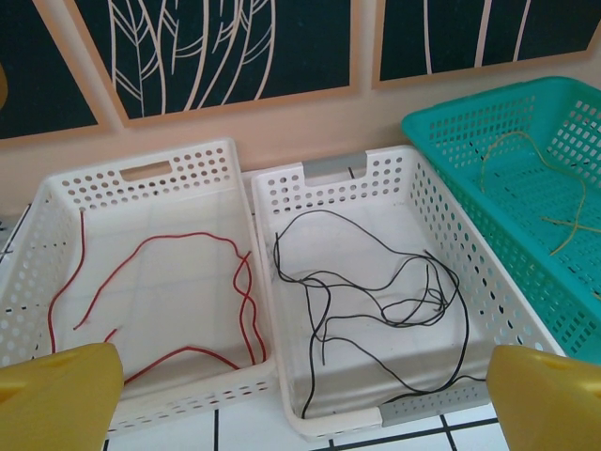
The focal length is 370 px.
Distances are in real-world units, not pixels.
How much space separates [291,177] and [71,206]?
31.1 cm

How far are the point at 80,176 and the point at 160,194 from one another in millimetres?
103

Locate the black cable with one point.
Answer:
[418,303]

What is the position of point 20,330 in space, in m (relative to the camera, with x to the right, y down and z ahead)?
(-0.277, 0.102, 0.365)

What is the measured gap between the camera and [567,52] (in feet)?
1.740

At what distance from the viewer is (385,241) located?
459mm

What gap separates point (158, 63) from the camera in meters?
0.459

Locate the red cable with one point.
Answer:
(192,234)

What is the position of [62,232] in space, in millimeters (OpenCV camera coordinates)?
(-311, 6, 485)

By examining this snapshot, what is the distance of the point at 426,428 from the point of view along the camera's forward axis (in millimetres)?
317

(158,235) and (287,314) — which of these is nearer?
(287,314)

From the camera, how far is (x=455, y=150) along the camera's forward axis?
0.510 m

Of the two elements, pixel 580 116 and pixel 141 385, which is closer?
pixel 141 385

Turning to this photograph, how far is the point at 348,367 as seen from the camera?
356 millimetres

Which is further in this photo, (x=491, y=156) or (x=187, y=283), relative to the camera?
(x=491, y=156)

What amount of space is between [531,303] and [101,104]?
0.547 metres

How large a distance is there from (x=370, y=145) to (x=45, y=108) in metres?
0.458

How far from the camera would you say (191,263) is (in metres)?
0.462

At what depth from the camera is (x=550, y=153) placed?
0.534m
